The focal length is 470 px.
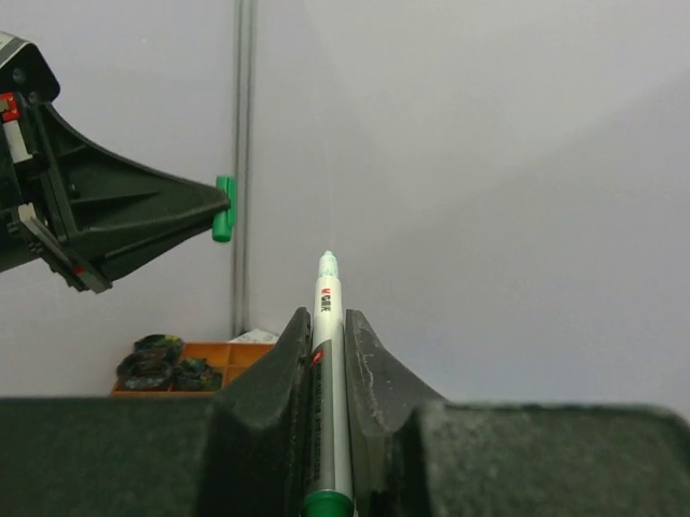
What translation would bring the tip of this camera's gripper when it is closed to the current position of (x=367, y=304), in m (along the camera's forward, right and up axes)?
(0.752, 0.047, -0.068)

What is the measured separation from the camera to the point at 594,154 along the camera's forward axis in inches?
25.37

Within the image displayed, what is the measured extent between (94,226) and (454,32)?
0.640 meters

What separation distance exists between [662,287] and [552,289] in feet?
0.456

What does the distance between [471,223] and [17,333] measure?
2.349ft

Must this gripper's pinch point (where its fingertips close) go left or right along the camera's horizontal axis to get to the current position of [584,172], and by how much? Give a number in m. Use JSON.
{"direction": "right", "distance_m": 0.339}

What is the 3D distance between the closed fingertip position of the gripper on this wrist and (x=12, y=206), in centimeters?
17.2

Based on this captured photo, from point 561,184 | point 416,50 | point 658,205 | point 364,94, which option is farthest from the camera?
point 364,94

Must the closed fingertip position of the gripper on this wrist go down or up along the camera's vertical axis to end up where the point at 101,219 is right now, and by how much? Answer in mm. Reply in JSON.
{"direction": "up", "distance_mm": 41}

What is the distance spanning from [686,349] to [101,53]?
938mm

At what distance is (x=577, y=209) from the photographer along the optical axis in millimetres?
672

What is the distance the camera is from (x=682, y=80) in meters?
0.574

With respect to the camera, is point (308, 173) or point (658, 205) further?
point (308, 173)

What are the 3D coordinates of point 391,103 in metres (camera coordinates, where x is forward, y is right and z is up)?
(0.783, 0.078, 0.258)

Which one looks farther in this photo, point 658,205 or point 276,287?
point 276,287

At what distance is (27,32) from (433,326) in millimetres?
751

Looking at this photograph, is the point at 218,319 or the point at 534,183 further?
the point at 218,319

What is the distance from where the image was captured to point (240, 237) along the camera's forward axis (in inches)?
40.16

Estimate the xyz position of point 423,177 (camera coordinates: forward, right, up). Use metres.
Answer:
(0.784, 0.130, 0.136)

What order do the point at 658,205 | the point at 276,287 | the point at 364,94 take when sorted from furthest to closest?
1. the point at 276,287
2. the point at 364,94
3. the point at 658,205

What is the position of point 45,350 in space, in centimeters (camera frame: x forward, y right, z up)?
(71.5, -47.1, -14.5)

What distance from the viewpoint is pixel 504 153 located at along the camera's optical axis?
70.8cm

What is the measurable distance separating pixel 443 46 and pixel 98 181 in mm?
613

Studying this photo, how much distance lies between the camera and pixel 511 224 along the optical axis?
2.379 feet

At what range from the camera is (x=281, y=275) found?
3.283 feet

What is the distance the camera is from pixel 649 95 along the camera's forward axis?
0.596 metres

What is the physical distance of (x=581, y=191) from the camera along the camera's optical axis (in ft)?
2.177
